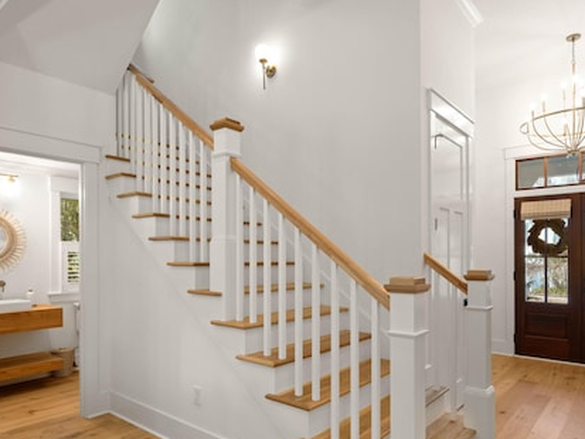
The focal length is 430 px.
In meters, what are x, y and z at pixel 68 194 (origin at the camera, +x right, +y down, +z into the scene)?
(-2.70, -0.28, 5.53)

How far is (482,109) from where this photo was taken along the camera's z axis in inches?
231

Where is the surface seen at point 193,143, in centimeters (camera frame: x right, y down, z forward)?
(-70, -53, 321)

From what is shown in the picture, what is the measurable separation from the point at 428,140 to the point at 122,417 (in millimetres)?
3237

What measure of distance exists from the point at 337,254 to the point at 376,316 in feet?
1.24

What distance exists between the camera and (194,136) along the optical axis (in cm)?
316

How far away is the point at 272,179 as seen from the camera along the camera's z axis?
389cm

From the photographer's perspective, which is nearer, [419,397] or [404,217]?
[419,397]

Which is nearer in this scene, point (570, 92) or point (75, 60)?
point (75, 60)

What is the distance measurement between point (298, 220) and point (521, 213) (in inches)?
168

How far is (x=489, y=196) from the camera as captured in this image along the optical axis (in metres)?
5.76

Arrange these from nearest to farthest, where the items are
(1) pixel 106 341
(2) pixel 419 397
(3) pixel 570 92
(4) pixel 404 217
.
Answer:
(2) pixel 419 397
(4) pixel 404 217
(1) pixel 106 341
(3) pixel 570 92

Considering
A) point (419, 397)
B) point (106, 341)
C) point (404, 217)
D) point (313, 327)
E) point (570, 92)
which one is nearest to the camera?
point (419, 397)

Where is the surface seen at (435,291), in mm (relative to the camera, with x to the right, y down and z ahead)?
(1080, 542, 3160)

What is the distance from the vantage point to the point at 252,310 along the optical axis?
2.57 m

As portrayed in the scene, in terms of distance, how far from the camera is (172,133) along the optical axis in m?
3.31

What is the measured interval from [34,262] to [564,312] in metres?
6.37

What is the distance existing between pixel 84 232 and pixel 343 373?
2.41 metres

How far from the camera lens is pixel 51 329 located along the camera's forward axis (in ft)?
16.9

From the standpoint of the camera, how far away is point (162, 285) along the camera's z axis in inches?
126

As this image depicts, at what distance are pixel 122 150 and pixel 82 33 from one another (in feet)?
2.97

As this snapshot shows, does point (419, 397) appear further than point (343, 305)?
No

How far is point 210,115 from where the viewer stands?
14.7ft
